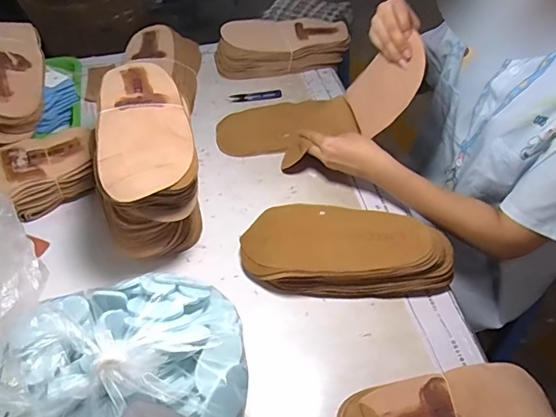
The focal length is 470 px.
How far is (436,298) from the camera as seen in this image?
652 millimetres

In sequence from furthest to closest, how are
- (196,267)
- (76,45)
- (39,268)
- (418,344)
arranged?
1. (76,45)
2. (196,267)
3. (418,344)
4. (39,268)

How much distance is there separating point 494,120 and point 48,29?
2282 millimetres

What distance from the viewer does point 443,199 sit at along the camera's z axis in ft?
2.320

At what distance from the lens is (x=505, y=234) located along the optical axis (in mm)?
673

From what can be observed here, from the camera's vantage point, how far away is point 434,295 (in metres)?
0.654

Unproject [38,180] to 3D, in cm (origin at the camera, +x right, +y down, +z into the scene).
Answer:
(-35.9, -4.2, 70.7)

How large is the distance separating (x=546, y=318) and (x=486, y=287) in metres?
0.806

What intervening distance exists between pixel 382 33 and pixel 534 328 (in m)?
1.148

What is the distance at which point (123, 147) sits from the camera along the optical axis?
1.970ft

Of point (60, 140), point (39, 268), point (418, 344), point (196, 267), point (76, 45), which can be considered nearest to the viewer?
point (39, 268)

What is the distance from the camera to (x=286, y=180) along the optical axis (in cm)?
80.6

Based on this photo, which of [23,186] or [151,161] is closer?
[151,161]

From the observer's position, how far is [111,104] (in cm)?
64.8

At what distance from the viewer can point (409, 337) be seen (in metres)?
0.614

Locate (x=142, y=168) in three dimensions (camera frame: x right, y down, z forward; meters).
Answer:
(-0.166, -0.049, 0.580)

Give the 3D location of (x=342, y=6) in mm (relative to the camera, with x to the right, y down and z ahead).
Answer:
(259, -810, 1889)

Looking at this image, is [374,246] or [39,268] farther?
[374,246]

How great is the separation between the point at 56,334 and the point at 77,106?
1.949 feet

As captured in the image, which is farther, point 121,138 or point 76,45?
point 76,45

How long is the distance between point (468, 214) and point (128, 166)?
48.5 cm

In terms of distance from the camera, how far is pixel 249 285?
2.188ft

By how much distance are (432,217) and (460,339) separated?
191 millimetres
